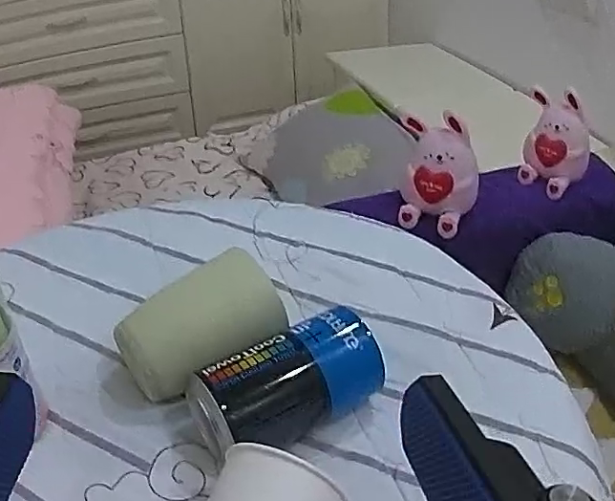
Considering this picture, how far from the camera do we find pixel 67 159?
4.218 ft

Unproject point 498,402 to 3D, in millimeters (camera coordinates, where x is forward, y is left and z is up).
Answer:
(379, -132, -102)

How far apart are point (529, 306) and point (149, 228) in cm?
56.3

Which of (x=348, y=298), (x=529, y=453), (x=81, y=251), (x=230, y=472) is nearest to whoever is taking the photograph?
(x=230, y=472)

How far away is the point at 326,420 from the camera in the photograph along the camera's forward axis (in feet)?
1.145

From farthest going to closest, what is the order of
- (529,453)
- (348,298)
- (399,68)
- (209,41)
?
(209,41), (399,68), (348,298), (529,453)

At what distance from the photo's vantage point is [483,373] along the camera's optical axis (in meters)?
0.401

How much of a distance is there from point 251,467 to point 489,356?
0.216 m

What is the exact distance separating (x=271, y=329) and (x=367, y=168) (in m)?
0.880

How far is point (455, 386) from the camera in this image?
0.391m

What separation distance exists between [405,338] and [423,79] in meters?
1.301

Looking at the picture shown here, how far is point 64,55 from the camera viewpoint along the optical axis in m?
1.793

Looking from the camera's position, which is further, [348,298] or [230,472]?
[348,298]

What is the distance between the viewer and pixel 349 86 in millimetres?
1590

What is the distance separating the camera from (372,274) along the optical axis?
1.614 ft

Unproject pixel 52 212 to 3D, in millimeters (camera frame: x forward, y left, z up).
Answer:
(1039, 481, 70)

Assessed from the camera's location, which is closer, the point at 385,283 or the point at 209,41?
the point at 385,283

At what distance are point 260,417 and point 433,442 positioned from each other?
22.8 centimetres

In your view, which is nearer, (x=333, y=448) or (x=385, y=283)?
(x=333, y=448)

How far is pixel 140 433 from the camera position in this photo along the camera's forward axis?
1.179 ft

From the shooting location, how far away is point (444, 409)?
104mm

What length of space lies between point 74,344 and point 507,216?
0.636 meters

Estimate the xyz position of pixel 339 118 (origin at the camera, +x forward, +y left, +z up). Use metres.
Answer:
(1.391, -0.081, 0.315)
